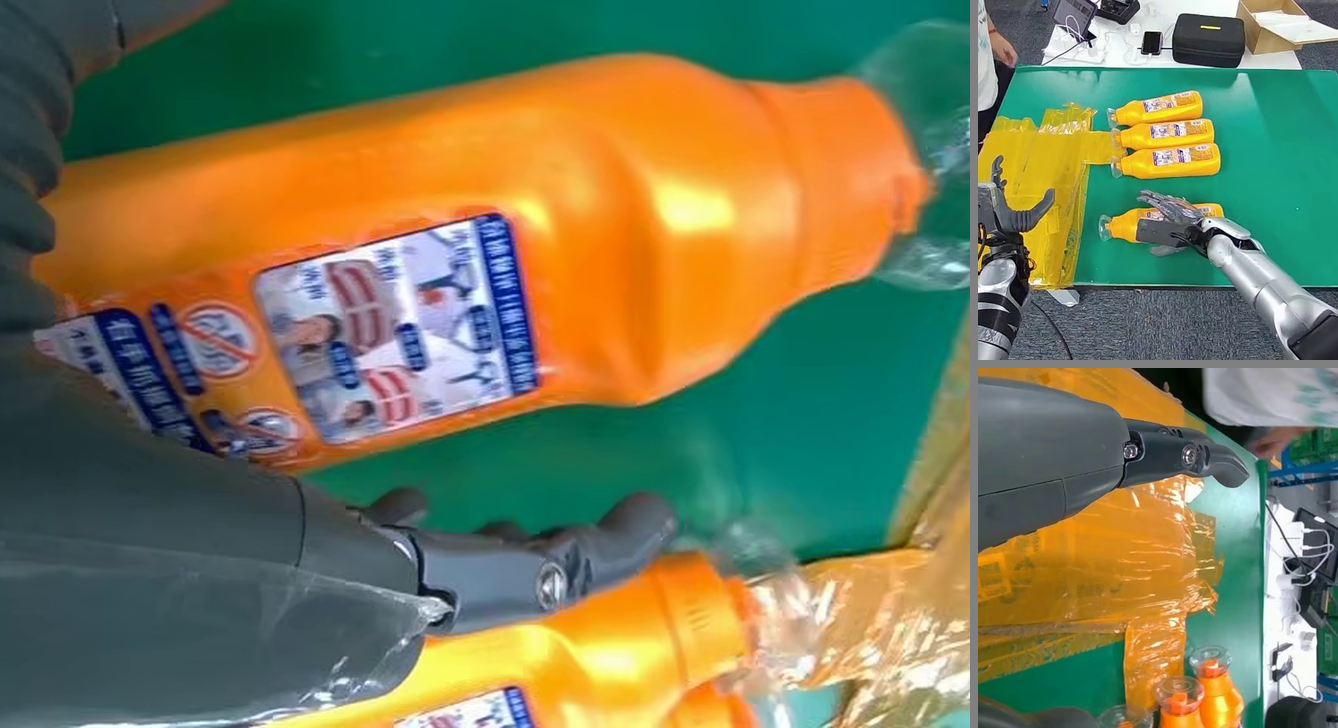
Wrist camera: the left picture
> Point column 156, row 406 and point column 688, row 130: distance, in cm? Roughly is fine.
14 cm
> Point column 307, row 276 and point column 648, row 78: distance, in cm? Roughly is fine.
9 cm
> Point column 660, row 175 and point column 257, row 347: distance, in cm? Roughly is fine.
10 cm
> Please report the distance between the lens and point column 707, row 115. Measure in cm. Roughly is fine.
15 cm
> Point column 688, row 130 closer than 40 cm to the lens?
yes
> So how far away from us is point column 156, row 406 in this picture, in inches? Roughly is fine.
6 in
